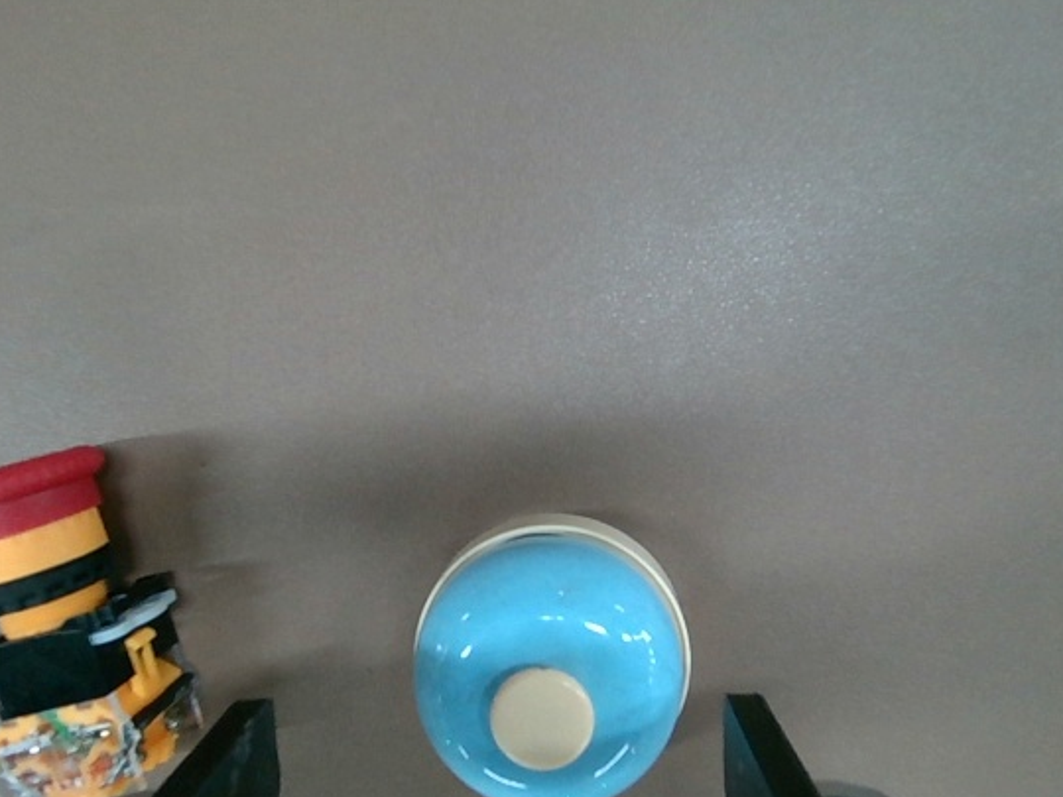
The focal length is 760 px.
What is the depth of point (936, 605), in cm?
18.0
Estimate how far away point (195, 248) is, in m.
0.182
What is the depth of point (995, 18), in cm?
16.9
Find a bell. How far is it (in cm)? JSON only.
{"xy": [550, 691], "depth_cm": 14.6}
